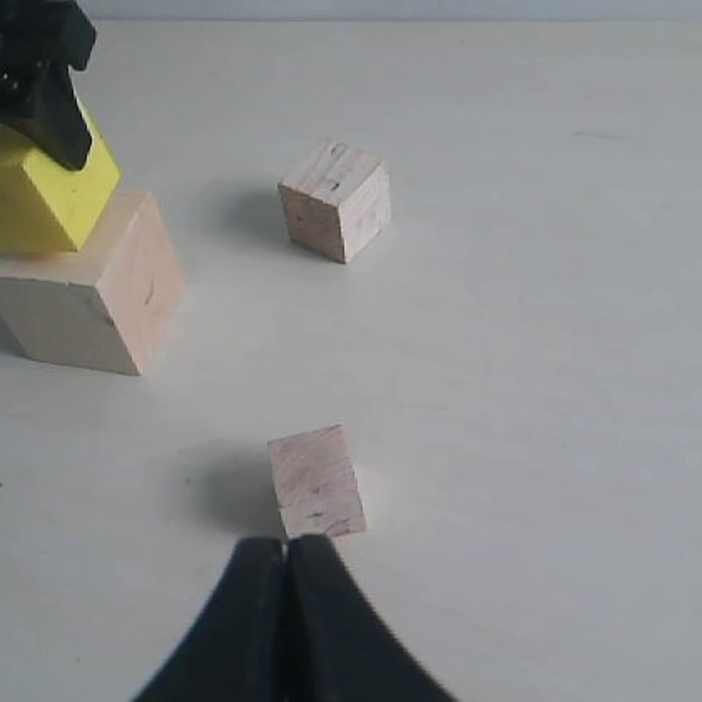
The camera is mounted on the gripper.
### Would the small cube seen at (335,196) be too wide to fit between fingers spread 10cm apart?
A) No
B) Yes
A

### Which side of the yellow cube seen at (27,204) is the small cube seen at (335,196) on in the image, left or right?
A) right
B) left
A

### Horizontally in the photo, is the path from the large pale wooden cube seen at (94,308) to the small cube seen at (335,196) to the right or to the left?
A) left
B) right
B

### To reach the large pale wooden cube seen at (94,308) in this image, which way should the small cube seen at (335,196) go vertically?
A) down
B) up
A

